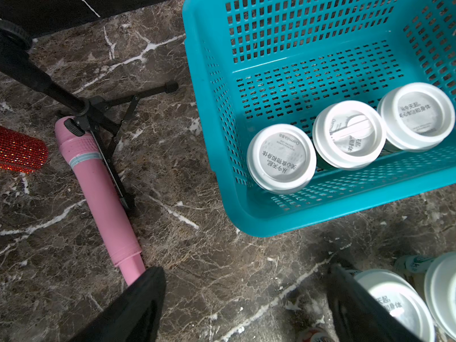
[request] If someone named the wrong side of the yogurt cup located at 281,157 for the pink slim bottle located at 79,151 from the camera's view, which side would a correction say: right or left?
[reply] left
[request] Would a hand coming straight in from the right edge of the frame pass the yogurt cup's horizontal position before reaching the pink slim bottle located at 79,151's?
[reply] yes
